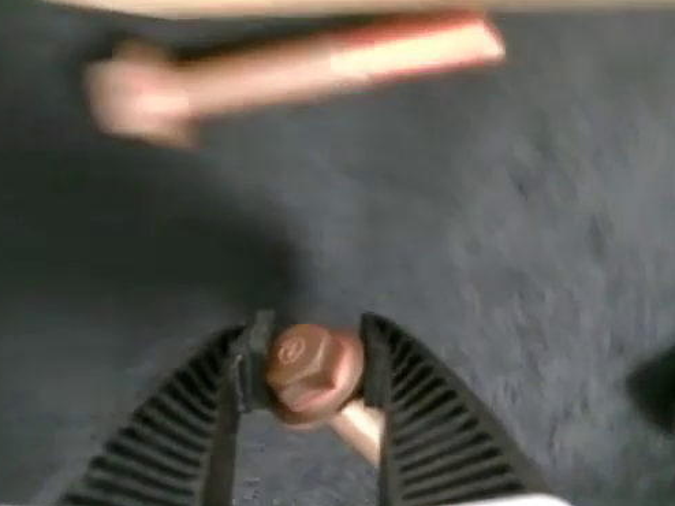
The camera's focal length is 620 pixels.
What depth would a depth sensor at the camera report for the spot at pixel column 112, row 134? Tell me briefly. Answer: 11.8 centimetres, roughly.
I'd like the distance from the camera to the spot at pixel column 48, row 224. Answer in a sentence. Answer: The depth is 12.5 centimetres.
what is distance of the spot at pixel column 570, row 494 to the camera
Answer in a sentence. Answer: The spot at pixel column 570, row 494 sits about 14.0 centimetres away.
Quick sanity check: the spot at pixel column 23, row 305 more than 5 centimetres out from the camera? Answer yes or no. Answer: yes
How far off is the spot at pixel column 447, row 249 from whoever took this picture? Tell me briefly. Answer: Around 12.1 centimetres.
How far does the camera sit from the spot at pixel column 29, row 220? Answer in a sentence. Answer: I'd estimate 12.5 centimetres.
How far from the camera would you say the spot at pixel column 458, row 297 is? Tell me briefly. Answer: 12.4 centimetres from the camera.
